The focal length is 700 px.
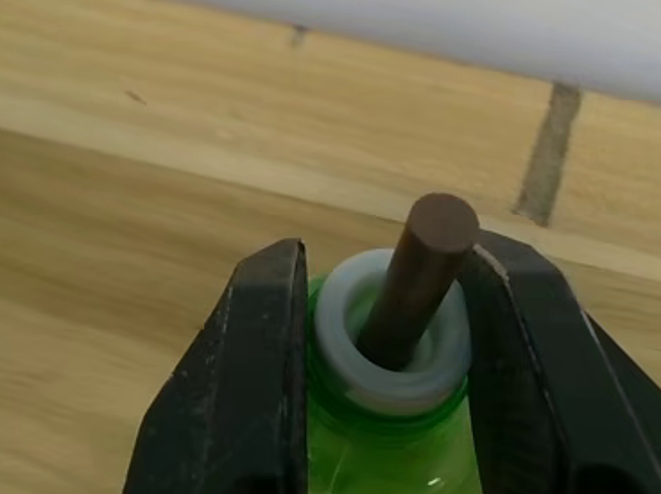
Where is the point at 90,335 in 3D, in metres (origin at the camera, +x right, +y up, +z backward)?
(-0.048, -0.018, -0.141)

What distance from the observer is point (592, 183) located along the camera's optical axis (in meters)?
0.18

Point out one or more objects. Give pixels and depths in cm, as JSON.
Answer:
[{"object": "green liquid bottle", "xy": [389, 446], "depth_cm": 9.3}]

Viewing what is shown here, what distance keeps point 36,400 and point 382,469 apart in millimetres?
73

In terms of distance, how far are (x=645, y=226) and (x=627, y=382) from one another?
11.7cm

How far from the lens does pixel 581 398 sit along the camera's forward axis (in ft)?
0.21

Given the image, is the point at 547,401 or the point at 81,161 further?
the point at 81,161

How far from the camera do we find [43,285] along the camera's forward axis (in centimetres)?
14.5

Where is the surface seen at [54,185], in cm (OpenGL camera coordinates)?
(-6.3, 1.4, -15.6)

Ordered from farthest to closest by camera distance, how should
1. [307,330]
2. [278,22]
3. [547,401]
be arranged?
[278,22] > [307,330] > [547,401]

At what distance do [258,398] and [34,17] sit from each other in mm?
155

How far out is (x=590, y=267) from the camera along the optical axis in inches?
6.51

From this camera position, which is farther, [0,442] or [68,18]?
[68,18]

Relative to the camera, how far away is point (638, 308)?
0.526 ft

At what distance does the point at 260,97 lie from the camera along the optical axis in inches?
6.98

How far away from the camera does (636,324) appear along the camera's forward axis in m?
0.16

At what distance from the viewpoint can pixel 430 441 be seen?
9.4cm

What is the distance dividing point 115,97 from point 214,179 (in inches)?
1.38
